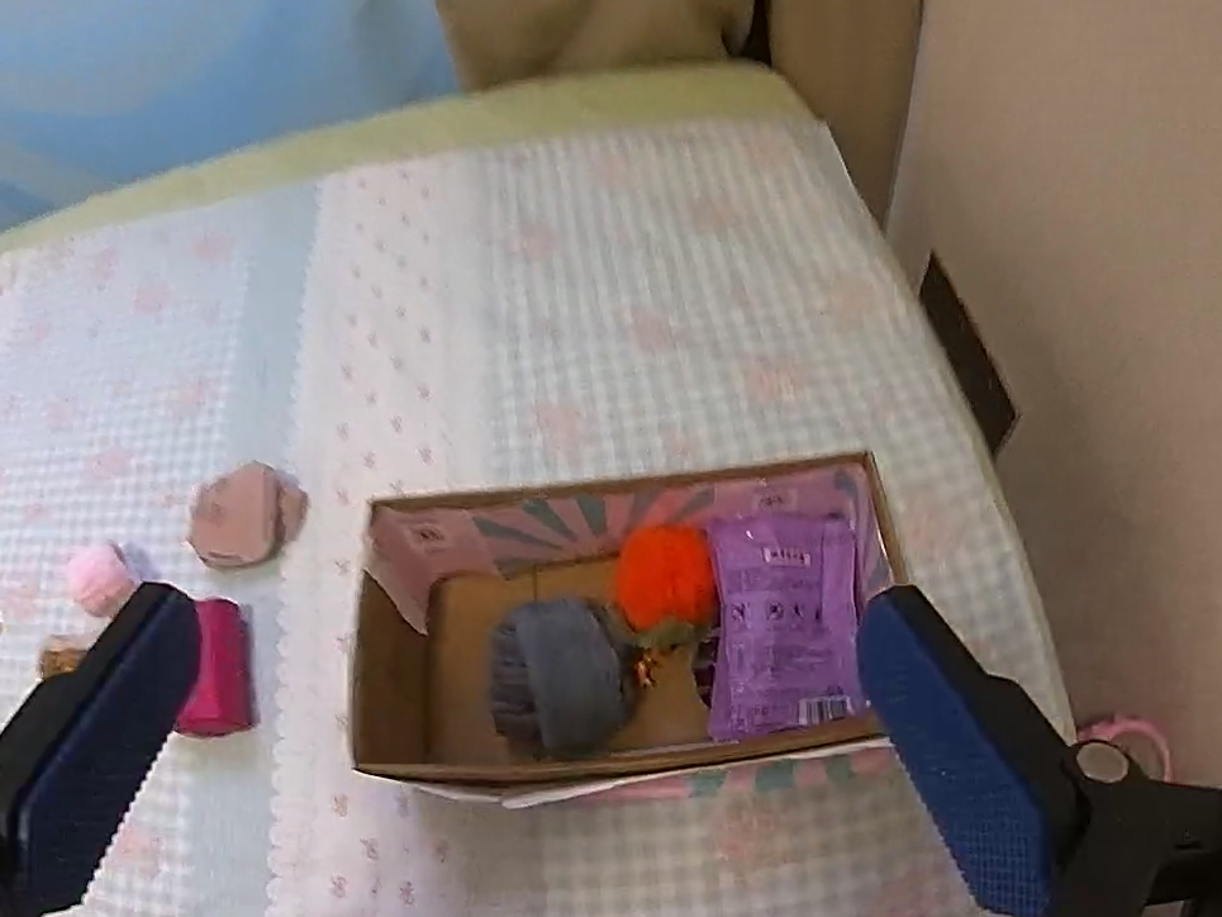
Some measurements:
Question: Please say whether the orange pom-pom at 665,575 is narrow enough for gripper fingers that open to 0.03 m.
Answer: No

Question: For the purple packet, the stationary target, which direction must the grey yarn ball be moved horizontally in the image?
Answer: Right

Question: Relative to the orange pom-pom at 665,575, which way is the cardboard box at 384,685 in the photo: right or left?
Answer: Left

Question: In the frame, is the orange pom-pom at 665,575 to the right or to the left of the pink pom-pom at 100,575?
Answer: Right

